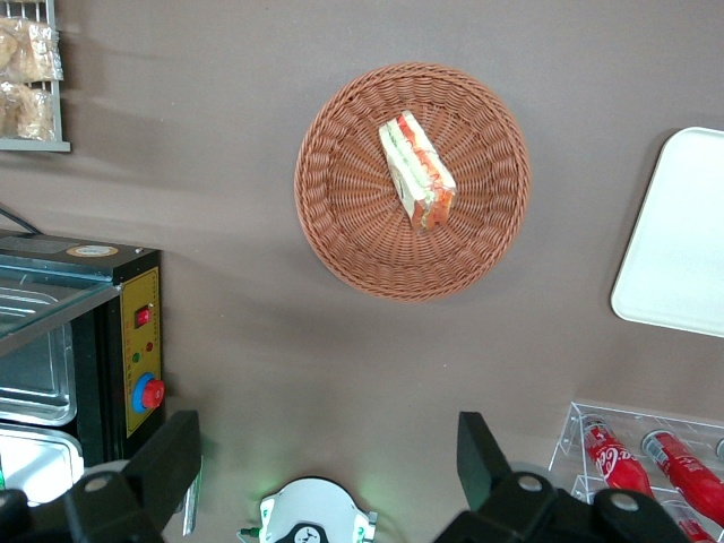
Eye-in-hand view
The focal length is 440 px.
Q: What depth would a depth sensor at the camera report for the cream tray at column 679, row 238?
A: 591 mm
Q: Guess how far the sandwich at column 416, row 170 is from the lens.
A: 490 mm
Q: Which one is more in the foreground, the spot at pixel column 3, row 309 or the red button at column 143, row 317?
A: the spot at pixel column 3, row 309
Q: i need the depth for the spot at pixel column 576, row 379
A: 659 mm
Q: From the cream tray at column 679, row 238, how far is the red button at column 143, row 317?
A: 747 mm
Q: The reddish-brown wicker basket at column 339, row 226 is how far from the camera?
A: 602 mm
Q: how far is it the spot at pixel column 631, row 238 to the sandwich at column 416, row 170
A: 331 mm
